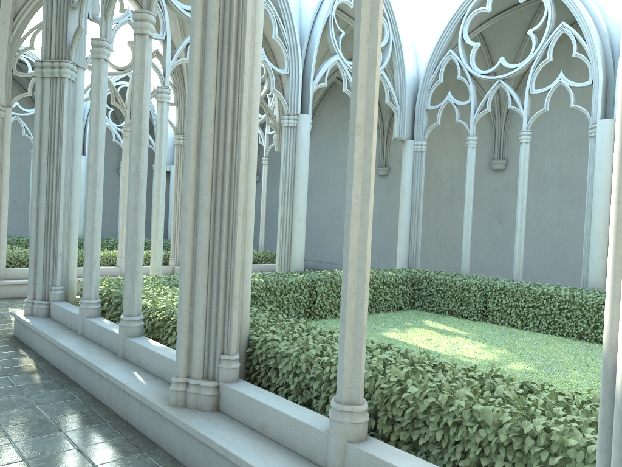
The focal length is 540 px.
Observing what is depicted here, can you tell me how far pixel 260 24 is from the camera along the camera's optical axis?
4652 mm

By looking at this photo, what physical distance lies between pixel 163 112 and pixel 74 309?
3.59 meters

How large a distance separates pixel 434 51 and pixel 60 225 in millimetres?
9482

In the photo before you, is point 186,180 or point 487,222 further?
point 487,222

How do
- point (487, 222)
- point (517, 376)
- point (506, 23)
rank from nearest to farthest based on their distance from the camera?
point (517, 376)
point (506, 23)
point (487, 222)

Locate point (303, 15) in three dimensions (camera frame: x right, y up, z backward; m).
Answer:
(-0.16, 4.65, -11.49)

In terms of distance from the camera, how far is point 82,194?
20.6 m

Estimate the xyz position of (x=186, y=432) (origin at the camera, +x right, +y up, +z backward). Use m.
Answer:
(-0.95, -1.52, -4.12)

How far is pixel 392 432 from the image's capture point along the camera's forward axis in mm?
3526

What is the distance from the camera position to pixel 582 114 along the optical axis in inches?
573

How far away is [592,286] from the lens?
1000cm

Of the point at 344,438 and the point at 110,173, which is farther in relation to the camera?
the point at 110,173

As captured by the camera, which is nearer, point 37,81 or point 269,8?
point 37,81

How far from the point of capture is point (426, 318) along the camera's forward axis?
1091 cm

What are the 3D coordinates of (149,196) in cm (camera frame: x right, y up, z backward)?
(-813, 185, -2715)

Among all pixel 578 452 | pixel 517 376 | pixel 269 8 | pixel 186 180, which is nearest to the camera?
pixel 578 452

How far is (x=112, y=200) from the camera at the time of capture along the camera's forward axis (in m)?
25.9

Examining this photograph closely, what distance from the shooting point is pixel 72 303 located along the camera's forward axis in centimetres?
817

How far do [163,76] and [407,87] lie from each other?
6679 mm

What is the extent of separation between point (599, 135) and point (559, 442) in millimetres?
8800

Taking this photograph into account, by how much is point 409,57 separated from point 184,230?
11.3 metres

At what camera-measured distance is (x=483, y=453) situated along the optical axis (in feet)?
10.2

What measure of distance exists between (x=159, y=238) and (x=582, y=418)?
7.40 m
